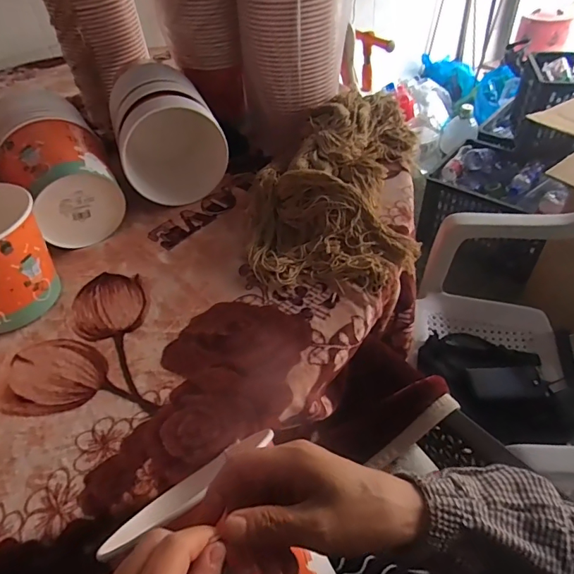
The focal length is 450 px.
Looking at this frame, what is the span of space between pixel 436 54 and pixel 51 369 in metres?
2.60

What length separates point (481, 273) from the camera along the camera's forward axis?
1.67 metres

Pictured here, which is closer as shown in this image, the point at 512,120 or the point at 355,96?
the point at 355,96

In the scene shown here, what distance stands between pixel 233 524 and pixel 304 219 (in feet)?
1.55

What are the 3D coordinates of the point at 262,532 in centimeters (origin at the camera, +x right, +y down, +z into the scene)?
(-1.4, 14.0, 25.6)

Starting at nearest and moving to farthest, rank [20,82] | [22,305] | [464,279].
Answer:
[22,305] < [20,82] < [464,279]

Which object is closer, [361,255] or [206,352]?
[206,352]

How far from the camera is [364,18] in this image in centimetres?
210.6

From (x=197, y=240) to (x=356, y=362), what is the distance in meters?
0.30

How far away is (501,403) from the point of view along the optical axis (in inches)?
34.61

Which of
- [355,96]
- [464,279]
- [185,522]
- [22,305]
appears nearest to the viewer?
[185,522]

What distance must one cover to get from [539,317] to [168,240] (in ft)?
2.64

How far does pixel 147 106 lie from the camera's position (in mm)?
704

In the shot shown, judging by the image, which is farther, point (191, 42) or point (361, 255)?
point (191, 42)

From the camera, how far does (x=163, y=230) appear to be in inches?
28.13

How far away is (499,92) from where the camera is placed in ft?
6.57

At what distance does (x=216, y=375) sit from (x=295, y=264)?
0.19 m

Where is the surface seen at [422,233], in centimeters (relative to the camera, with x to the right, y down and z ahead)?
(53.8, -21.5, 179.1)

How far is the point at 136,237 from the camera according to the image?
2.328 feet

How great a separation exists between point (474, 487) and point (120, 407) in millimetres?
368

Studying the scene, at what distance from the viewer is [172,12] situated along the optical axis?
0.78 meters

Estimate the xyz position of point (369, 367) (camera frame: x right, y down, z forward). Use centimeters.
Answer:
(11.7, 11.4, 63.9)

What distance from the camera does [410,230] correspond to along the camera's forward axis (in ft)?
2.29
